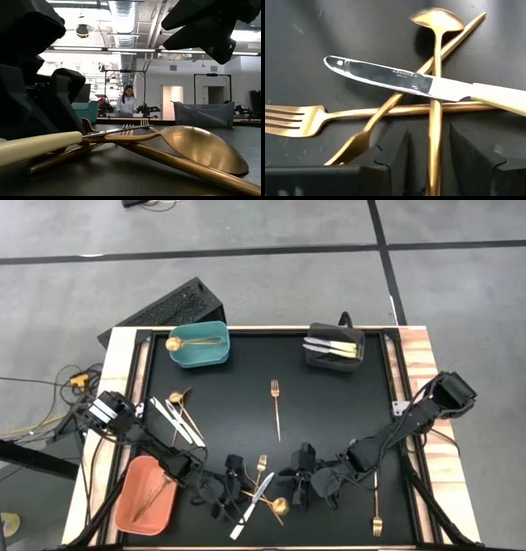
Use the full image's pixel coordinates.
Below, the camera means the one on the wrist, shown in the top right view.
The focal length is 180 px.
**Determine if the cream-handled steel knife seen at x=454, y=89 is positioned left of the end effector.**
No.

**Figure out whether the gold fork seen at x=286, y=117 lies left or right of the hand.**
Left.

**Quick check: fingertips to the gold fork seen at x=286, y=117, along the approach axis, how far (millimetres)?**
8 millimetres.

